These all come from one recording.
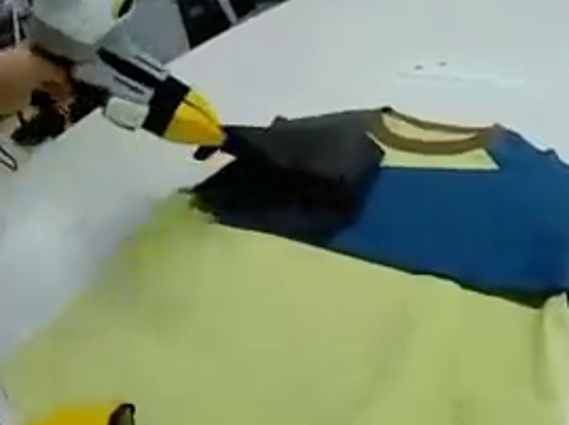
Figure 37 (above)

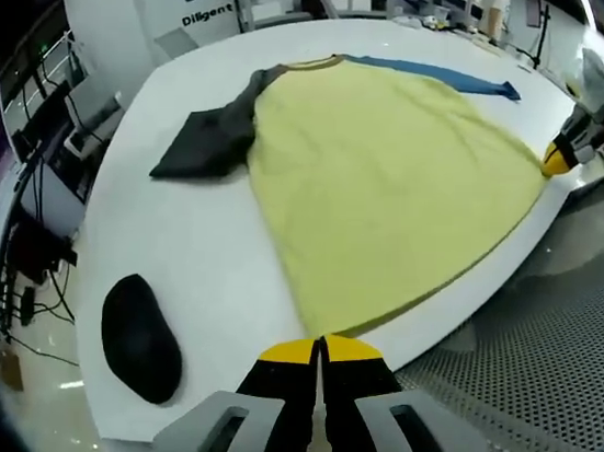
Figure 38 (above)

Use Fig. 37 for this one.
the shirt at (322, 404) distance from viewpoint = 23.0 centimetres
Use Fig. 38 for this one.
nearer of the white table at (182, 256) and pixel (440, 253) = Pixel (440, 253)
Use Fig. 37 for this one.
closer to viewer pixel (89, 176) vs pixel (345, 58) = Pixel (89, 176)
